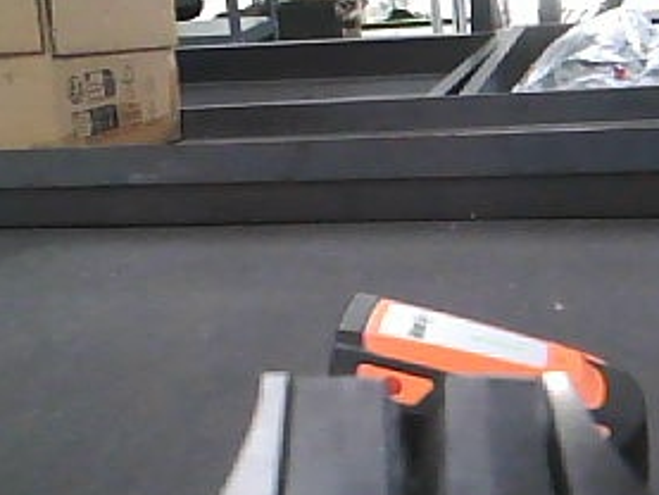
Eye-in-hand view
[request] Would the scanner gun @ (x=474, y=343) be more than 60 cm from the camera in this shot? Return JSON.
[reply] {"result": false}
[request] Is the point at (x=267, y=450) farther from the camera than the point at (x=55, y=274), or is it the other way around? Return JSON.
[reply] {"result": "point at (x=55, y=274)"}
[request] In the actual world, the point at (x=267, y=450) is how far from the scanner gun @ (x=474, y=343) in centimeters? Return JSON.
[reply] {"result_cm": 29.1}
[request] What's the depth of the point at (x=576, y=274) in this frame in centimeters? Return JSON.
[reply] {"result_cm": 86.2}
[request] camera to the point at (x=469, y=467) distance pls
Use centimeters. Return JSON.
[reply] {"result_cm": 10.1}
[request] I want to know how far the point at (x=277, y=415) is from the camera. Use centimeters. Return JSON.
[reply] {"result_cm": 11.0}
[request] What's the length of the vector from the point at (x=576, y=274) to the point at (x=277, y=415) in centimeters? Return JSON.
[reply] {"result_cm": 77.4}
